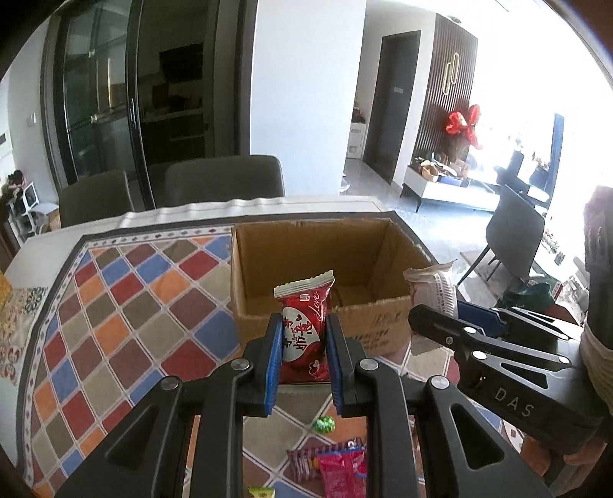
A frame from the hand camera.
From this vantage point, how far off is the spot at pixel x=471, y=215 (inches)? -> Approximately 96.1 inches.
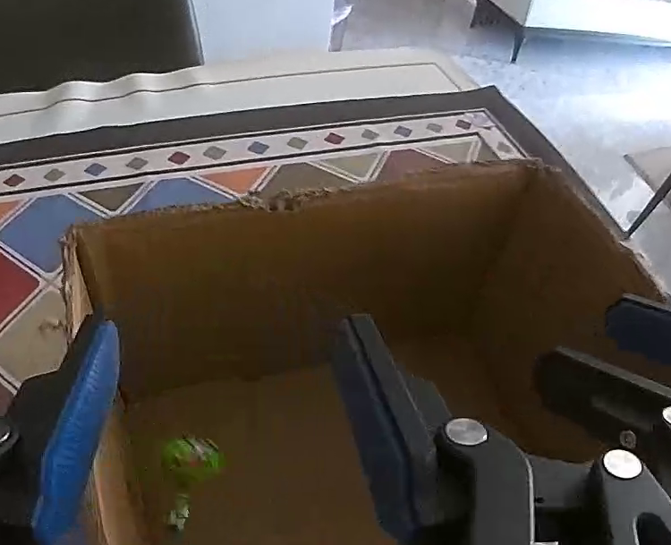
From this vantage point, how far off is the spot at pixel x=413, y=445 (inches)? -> Approximately 3.3 inches.
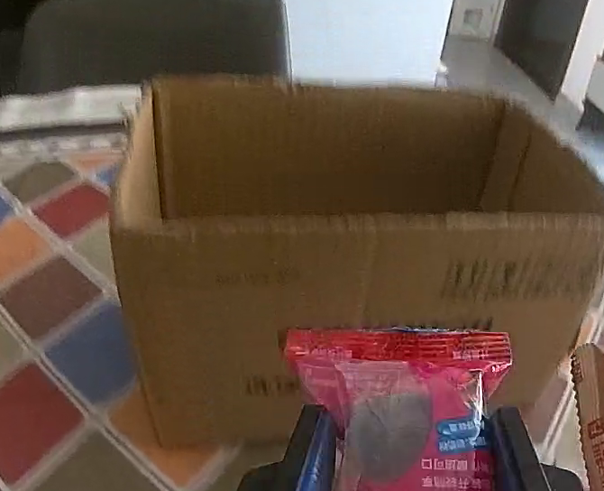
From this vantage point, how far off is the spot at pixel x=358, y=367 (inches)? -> Approximately 4.8 inches.
